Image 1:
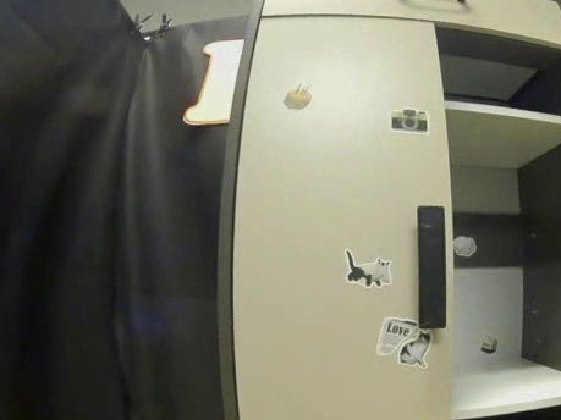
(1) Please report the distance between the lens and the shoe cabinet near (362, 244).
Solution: Approximately 41.4 cm
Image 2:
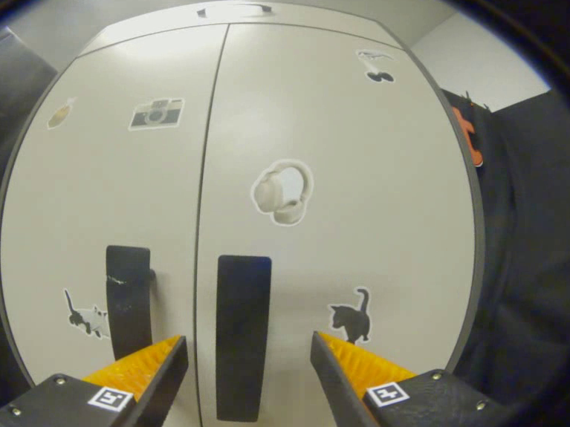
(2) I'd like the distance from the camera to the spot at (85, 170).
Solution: Approximately 16.0 cm
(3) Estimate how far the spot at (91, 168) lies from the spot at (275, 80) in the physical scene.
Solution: Approximately 19.7 cm
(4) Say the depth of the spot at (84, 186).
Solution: Approximately 15.7 cm
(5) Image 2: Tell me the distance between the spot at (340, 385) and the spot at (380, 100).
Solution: Approximately 26.7 cm
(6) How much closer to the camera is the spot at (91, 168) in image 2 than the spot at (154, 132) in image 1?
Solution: 76.8 cm
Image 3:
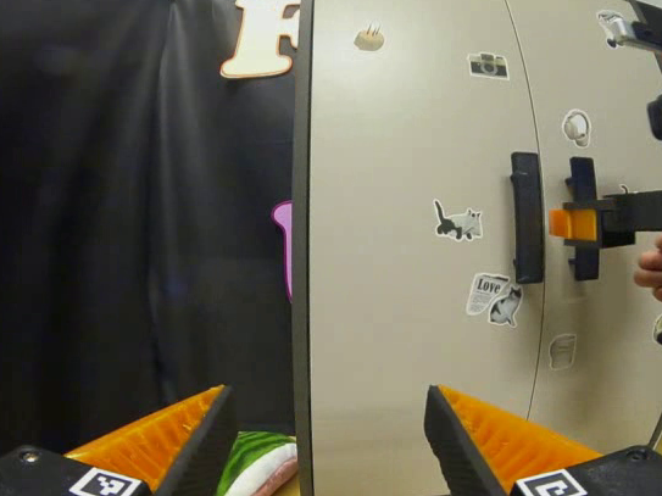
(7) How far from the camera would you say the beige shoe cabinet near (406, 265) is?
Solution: Approximately 37.8 cm
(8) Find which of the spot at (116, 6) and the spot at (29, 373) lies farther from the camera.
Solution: The spot at (116, 6)
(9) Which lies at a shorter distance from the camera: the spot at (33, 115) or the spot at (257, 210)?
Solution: The spot at (33, 115)
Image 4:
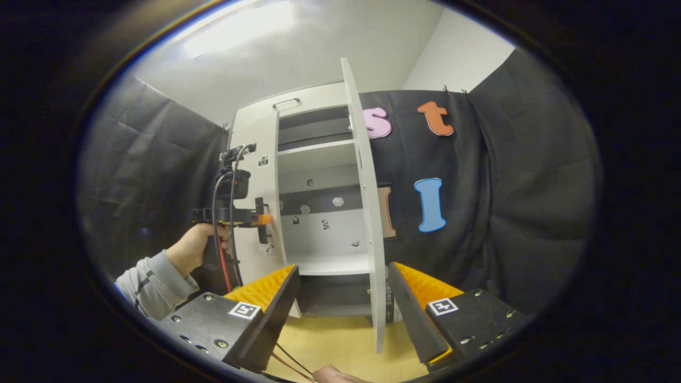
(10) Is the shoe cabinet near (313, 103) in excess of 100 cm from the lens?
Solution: No
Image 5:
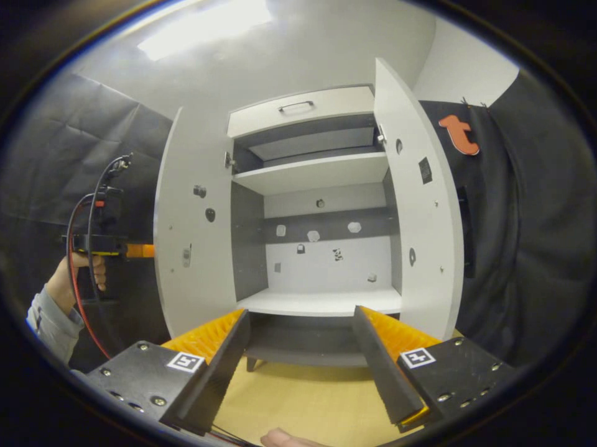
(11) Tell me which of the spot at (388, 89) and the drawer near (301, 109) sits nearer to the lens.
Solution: The spot at (388, 89)
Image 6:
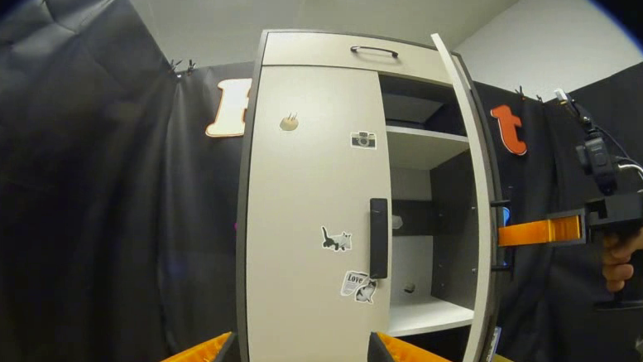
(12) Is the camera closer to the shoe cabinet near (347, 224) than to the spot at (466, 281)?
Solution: Yes
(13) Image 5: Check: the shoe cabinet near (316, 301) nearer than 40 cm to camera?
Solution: No
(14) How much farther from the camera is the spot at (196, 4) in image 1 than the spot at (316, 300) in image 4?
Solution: 43.9 cm
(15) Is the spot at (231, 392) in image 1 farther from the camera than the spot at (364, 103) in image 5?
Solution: No
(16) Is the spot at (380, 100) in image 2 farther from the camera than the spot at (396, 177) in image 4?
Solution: No
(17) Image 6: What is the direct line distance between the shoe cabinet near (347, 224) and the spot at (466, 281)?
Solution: Approximately 38.0 cm
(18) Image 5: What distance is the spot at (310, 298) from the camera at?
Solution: Approximately 65.0 cm
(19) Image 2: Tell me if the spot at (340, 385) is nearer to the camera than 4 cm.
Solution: No
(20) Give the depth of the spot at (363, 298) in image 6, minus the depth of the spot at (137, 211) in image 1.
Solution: -49.0 cm
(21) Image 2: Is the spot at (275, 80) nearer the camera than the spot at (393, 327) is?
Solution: No
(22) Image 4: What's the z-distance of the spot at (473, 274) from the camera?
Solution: Approximately 70.9 cm
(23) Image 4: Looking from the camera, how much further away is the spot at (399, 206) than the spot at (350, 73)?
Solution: Approximately 56.9 cm
